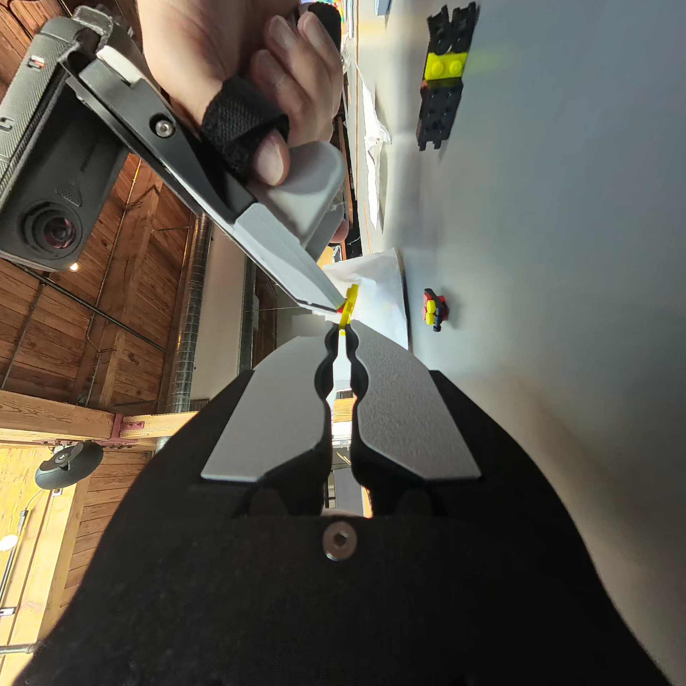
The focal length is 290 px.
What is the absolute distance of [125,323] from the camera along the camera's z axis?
3.123 meters

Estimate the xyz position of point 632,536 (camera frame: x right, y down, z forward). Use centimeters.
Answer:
(6.3, 4.2, 6.2)

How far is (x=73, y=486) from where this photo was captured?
2.423m

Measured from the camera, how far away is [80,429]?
2.213 meters

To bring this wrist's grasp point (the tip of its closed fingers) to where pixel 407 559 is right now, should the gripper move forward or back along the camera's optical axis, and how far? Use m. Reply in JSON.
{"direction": "back", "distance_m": 0.097}

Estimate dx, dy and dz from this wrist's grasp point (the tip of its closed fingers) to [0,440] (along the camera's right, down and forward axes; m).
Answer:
(-2.479, 0.714, 1.941)

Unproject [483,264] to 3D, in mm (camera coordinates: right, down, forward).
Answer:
(58, -32, 118)

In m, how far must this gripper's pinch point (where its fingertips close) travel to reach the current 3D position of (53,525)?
3.537

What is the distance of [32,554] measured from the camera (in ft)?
7.412

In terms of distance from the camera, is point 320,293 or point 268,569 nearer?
point 268,569

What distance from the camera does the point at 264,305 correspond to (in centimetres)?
498.3

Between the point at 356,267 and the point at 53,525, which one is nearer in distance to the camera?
the point at 356,267

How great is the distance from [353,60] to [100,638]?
84.0 cm

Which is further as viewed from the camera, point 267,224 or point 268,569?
point 267,224

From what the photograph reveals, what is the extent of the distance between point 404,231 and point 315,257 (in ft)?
0.420

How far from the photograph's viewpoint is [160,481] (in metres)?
0.063

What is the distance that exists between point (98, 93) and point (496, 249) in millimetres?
154

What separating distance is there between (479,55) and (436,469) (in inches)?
5.84

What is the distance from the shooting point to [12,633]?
2084mm

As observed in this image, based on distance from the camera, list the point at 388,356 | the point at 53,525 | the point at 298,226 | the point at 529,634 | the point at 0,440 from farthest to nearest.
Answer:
the point at 53,525 > the point at 0,440 > the point at 298,226 > the point at 388,356 > the point at 529,634

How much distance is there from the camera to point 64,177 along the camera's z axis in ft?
0.449

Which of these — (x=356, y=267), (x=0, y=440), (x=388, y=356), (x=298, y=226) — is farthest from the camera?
(x=0, y=440)

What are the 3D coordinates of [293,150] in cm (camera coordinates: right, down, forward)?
(-2.2, -8.5, 12.8)

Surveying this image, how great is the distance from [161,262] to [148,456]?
2.681m

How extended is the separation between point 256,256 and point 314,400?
0.080 metres

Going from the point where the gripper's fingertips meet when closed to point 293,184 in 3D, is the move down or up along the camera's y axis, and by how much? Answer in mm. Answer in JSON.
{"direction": "up", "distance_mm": 60}

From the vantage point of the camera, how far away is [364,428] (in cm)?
7.5
